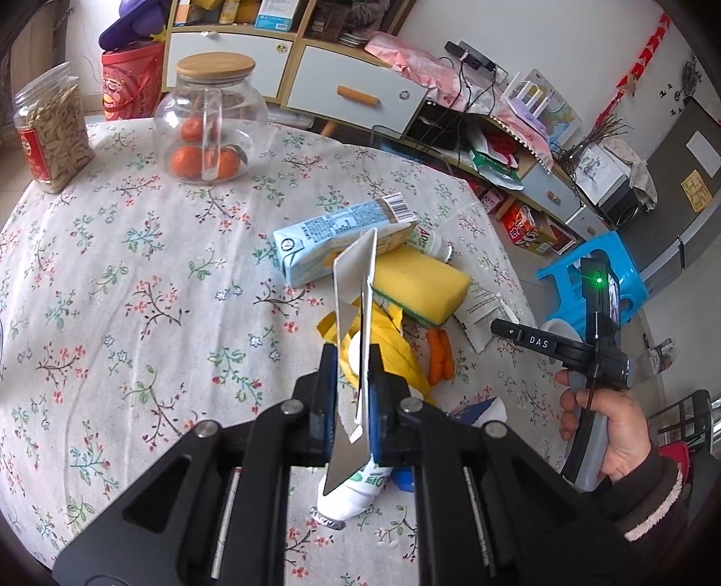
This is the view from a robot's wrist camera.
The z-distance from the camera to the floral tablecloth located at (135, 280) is 7.1 in.
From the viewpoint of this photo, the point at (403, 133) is 29.8 in away.
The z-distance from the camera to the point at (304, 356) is 8.3 in.
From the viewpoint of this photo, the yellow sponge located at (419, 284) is 9.0 in away.
